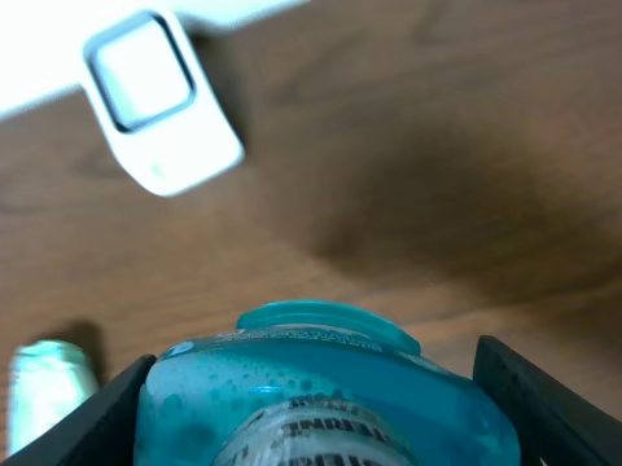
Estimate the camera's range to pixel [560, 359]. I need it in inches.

10.8 inches.

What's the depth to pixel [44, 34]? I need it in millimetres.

355 millimetres.

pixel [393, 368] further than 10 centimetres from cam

No.

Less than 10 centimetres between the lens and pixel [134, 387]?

Yes.

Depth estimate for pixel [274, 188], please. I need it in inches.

13.8 inches.

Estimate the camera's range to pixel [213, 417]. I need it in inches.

2.7 inches.

